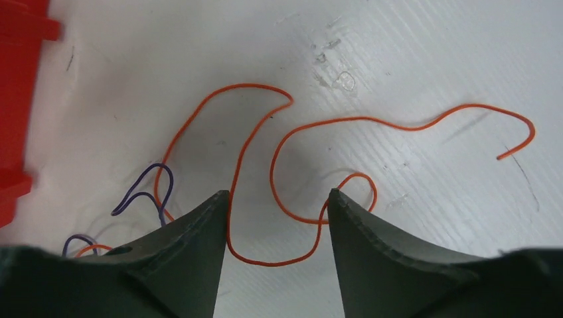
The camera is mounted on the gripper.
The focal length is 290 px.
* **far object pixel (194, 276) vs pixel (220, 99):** pixel (220, 99)
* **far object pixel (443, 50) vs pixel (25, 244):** pixel (25, 244)
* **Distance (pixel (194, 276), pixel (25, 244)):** 169 mm
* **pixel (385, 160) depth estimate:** 165 mm
